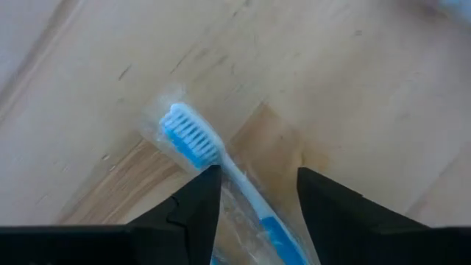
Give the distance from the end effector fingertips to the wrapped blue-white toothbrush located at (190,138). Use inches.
Roughly 1.4 in.
